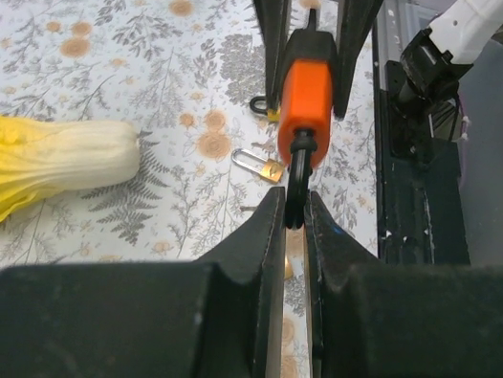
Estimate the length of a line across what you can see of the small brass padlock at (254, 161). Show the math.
True size ≈ 7.5 cm
Edge pixels: (233, 151), (281, 175)
Apparent size = √((281 - 233)² + (175 - 151)²) = 54 px
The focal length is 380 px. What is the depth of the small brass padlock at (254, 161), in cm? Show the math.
Depth = focal length · true size / apparent size = 380 · 7.5 / 54 = 52.8 cm
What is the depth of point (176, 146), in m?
0.506
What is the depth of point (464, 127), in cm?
62.6
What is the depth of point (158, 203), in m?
0.462
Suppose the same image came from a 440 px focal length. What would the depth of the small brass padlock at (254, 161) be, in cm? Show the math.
Depth = focal length · true size / apparent size = 440 · 7.5 / 54 = 61.1 cm
